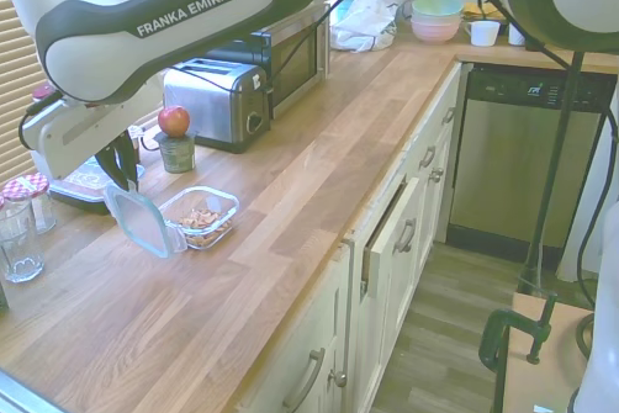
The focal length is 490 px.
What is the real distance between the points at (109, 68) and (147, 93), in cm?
24.5
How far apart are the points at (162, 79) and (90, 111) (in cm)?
11.8
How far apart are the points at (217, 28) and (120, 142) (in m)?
0.313
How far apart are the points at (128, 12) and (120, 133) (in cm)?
28.3
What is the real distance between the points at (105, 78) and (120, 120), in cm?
21.8
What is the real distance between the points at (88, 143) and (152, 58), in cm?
23.2
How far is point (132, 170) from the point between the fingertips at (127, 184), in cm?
2.9
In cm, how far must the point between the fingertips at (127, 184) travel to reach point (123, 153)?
6.2
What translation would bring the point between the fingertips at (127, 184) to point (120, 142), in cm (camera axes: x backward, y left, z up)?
5.5, -0.3, 6.0
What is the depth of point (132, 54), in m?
0.401
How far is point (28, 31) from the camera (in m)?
0.506
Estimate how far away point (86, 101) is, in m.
0.435
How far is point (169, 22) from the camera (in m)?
0.380
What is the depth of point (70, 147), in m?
0.575
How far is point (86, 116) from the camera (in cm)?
58.3
